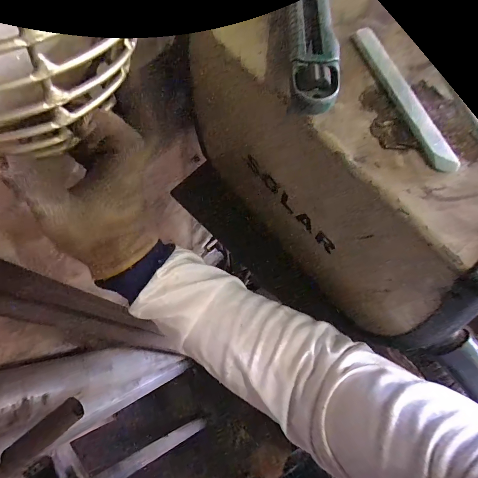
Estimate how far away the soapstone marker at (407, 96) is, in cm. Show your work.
Opposite edges: (356, 30), (452, 172)
Real size across the line of sight ≈ 11.1 cm
Size in the image = √((452 − 356)² + (172 − 30)²) = 171 px
Focal length ≈ 310 px
Distance from the camera = focal length × real size / size in the image = 310 × 11.1 / 171 = 20.1 cm
